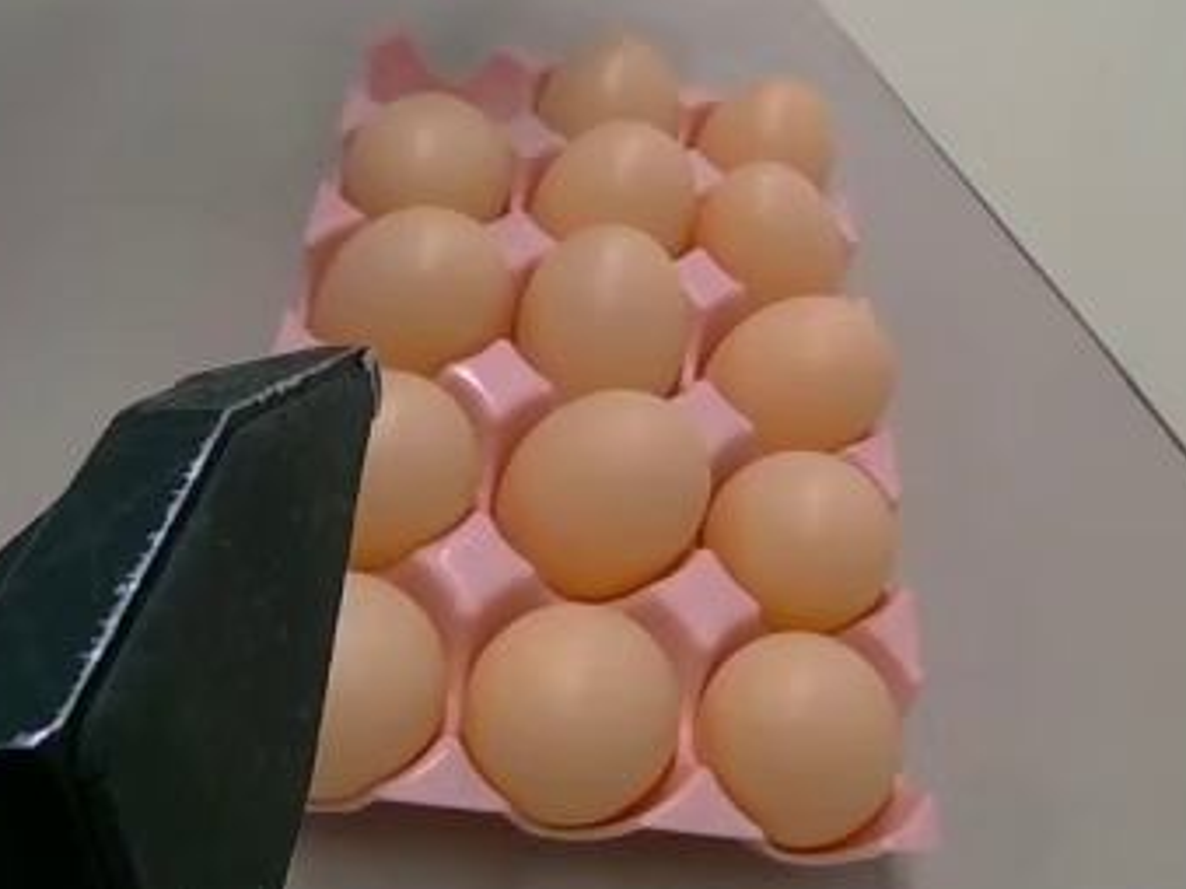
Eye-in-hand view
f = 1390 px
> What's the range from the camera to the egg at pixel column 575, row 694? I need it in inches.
It's roughly 9.4 in from the lens.
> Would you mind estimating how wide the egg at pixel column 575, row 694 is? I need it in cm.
3.8 cm
